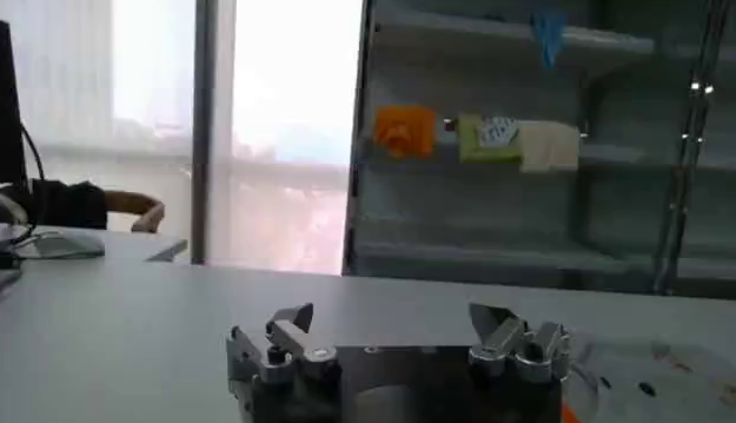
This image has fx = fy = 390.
### How far into the scene is the surface at 472,174, counting from the camera?
A. 2.8 ft
B. 16.9 ft
C. 9.3 ft
D. 5.1 ft
D

### Checking: how far is the surface at 157,217 from my camera right now?
A. 4.6 ft
B. 2.1 ft
A

### Where along the depth axis is the surface at 95,173, counting from the camera?
A. 5.7 ft
B. 23.0 ft
C. 11.5 ft
D. 46.1 ft
A

### I'd like the distance from the camera to the surface at 409,217.
A. 2.8 ft
B. 5.2 ft
B

### What distance is the surface at 210,53 from the camera at?
A. 5.5 ft
B. 23.2 ft
C. 14.3 ft
D. 8.9 ft
A

### Which has the larger depth value, the surface at 665,283 or the surface at 47,18?
A. the surface at 665,283
B. the surface at 47,18
B

